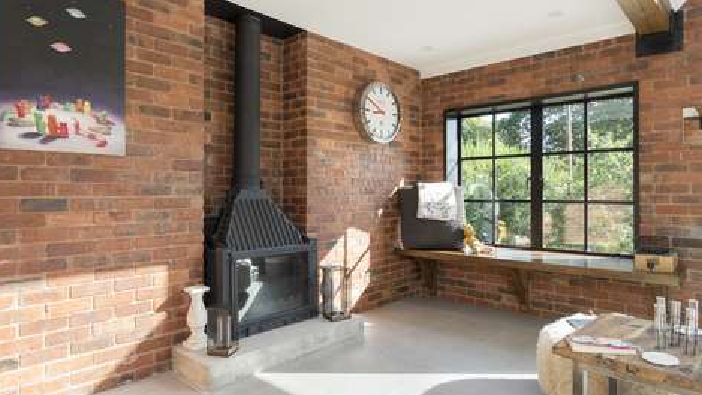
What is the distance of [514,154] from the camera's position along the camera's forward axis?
4.39 meters

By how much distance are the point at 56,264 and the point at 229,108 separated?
1673 millimetres

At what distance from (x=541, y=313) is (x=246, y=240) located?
2.78 m

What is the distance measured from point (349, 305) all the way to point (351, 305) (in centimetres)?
2

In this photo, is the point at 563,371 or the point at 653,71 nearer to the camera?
the point at 563,371

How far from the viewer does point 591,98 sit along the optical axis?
3.89 meters

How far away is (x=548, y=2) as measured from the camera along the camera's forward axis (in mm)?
3172

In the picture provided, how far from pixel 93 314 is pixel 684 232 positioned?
13.4 feet

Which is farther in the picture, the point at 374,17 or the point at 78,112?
the point at 374,17

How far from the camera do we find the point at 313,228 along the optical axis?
154 inches

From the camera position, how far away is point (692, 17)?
3218 mm

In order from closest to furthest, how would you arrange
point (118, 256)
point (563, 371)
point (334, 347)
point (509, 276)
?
point (563, 371), point (118, 256), point (334, 347), point (509, 276)

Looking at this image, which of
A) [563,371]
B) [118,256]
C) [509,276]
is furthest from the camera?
[509,276]

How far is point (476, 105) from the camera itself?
4.55 meters

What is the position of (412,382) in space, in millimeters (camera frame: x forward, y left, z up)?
(2764, -383, -1143)

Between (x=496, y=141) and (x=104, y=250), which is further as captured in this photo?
(x=496, y=141)

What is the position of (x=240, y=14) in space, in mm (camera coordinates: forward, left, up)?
(3410, 829, 1381)

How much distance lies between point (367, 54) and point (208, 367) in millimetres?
3097

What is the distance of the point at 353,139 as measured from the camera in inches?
168

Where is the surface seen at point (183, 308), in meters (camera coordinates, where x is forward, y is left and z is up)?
(3.02, 1.11, -0.74)

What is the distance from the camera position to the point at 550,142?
4.16 meters

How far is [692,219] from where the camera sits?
129 inches

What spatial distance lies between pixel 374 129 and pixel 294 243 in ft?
4.97
